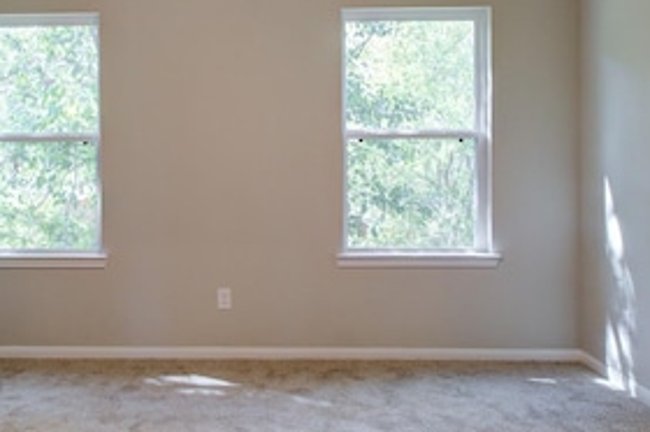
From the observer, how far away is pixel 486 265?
3909 mm

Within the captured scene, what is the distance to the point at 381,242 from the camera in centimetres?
390

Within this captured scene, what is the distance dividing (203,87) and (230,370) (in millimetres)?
1552

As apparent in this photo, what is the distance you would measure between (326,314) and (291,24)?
165cm

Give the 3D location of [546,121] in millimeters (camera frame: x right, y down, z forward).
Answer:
(1216, -550, 3859)

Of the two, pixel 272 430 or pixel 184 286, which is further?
pixel 184 286

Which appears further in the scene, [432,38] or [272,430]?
[432,38]

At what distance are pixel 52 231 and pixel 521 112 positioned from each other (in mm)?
2758

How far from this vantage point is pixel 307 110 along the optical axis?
3.70 meters

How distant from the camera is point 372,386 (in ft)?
11.4

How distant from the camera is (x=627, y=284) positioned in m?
3.52

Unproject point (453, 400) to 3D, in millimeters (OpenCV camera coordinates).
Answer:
(575, 840, 3357)

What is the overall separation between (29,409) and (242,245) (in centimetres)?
137

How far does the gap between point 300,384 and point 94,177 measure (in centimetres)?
160

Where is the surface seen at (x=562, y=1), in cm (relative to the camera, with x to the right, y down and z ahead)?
(131, -122, 378)

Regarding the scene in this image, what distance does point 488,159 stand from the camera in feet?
12.7

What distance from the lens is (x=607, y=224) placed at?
12.1 ft

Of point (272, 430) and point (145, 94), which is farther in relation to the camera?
point (145, 94)

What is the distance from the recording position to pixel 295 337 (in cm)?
386

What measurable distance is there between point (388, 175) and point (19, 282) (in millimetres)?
2204

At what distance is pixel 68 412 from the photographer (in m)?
3.00
